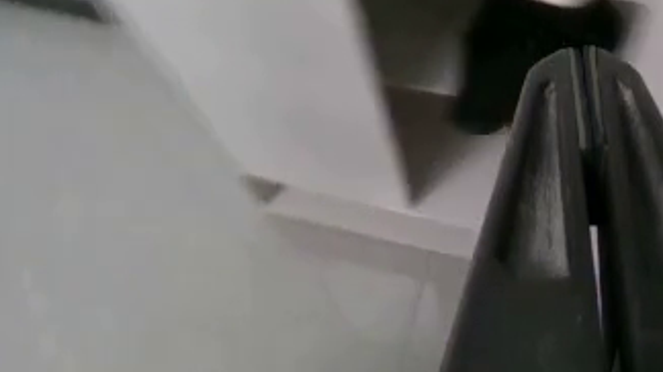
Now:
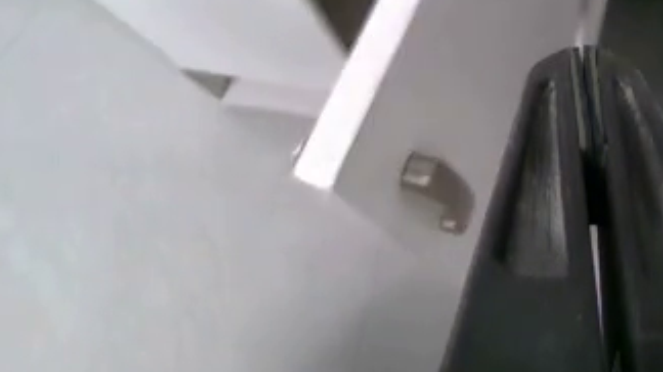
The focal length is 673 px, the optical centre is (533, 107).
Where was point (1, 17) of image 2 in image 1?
[75, 116]
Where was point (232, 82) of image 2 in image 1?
[280, 190]
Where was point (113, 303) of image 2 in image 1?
out of view
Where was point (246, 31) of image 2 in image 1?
[319, 145]
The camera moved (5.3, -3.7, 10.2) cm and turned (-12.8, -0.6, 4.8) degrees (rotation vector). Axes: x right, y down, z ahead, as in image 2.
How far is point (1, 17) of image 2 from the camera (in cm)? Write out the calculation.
In image 1: (75, 116)
Lens distortion: small
Corrected for the turn = (75, 116) rotated by (12.8, 0.6, -4.8) degrees = (74, 3)
Parallax in x = 74 - 1 = 73 px
Pixels from centre = 74 - 533 = -459 px
Depth = (focal length * move right - pixels from centre * move ahead) / parallax = (673 * 5.3 - (-459) * 10.2) / 73 = (3566.9 - (-4681.8)) / 73 = 8248.7 / 73 = 113.0 cm
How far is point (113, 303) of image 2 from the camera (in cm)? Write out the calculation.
In image 1: out of view, so can't triangulate
Depth ~ 100.9 cm
